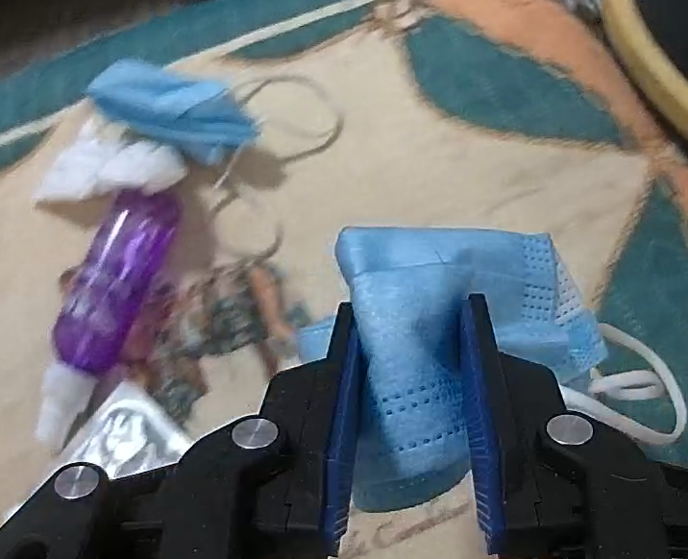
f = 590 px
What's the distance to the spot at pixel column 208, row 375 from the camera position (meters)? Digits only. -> 0.245
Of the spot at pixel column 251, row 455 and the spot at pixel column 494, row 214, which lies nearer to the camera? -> spot at pixel column 251, row 455
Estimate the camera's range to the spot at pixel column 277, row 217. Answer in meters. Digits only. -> 0.272
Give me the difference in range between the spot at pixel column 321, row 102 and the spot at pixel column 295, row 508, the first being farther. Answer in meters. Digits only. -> 0.221
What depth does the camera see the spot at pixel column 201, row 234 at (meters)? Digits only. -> 0.272
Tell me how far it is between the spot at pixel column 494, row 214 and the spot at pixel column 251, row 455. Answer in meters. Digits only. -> 0.201
